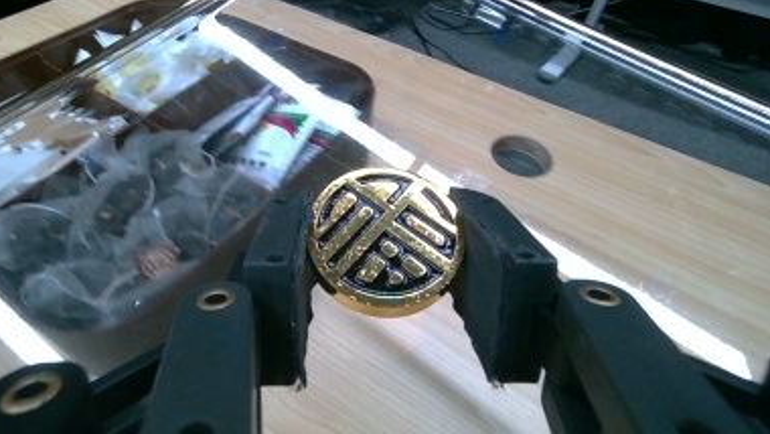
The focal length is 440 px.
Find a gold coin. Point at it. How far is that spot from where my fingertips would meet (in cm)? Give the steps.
Where the fingertips would meet: at (376, 216), depth ≈ 11.2 cm
Gold coin: at (386, 246), depth ≈ 9.0 cm
Ahead = object depth − fingertip depth = 9.0 − 11.2 = -2.2 cm
Right of the fingertips ≈ 0.0 cm
Down from the fingertips ≈ 0.5 cm
Straight-line distance = √(ahead² + right² + down²) = √((-2.2)² + 0.0² + 0.5²) = 2.3 cm
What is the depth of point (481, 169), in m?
0.35
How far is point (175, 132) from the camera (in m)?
0.28
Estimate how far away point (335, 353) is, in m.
0.25
